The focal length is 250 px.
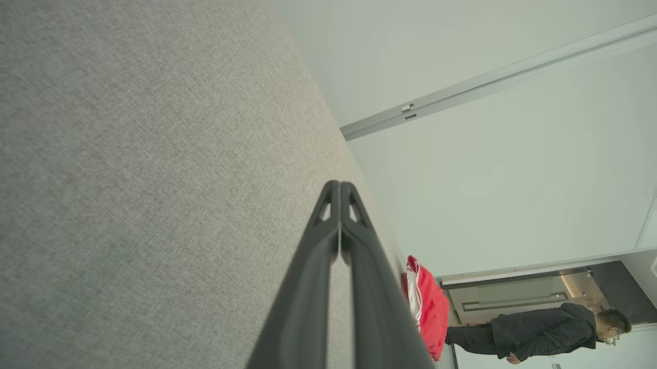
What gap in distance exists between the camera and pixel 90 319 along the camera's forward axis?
0.111m

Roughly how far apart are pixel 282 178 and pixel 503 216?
1.043 metres

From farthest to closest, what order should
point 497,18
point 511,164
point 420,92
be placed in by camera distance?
point 511,164
point 420,92
point 497,18

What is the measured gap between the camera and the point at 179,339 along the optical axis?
143 millimetres

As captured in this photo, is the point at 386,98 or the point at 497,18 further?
the point at 386,98

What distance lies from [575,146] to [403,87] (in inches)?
22.84

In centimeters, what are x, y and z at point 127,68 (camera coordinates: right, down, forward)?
(-11.9, -6.4, 14.4)

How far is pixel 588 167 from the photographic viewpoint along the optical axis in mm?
781

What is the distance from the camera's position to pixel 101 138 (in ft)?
0.415

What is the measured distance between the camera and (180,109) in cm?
16.9

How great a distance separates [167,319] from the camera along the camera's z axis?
139 millimetres

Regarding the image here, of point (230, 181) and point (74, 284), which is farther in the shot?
point (230, 181)

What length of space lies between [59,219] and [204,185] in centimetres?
7.6

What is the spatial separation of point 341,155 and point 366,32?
1.310 ft

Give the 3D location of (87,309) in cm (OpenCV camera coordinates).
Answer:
(-11.4, 6.3, 11.1)

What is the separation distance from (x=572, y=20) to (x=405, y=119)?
1.452ft

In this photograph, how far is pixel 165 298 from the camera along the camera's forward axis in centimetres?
13.9

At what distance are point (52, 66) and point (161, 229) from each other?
98mm

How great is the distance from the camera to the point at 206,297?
15.9cm

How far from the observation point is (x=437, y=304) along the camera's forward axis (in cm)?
56.2

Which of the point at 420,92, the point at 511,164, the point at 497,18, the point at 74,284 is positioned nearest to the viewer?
the point at 74,284

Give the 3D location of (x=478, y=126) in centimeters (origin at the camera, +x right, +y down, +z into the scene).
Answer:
(46.1, -15.1, 76.0)

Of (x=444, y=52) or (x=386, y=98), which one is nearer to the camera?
(x=444, y=52)
